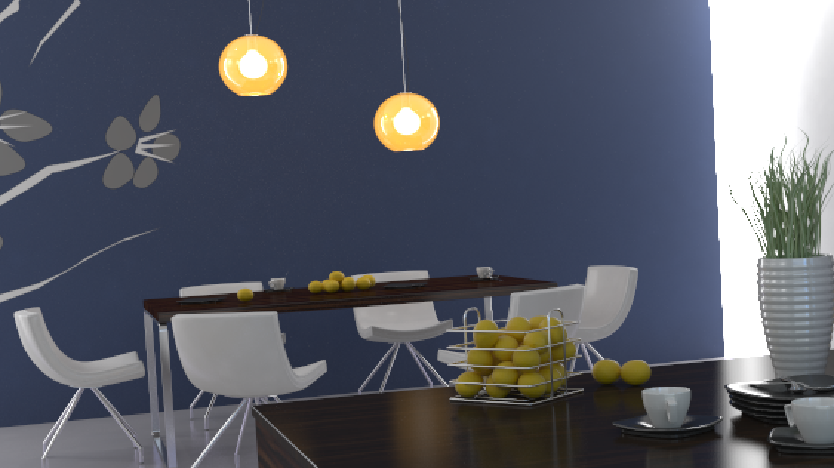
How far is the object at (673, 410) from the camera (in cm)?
214.5
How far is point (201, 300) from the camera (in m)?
6.839
